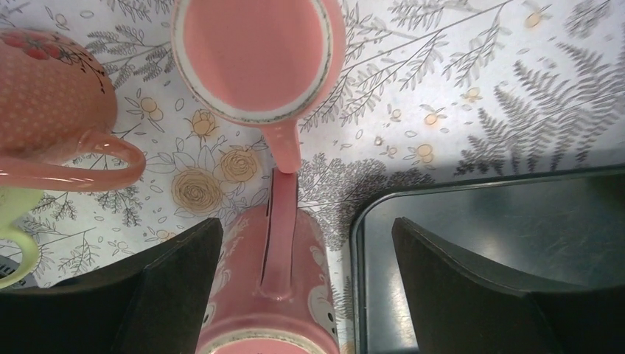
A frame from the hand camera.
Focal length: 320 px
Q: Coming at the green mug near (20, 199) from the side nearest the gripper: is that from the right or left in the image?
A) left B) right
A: B)
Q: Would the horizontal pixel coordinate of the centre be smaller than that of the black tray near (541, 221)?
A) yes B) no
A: A)
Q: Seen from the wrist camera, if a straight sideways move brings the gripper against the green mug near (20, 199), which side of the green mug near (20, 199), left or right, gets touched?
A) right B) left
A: A)
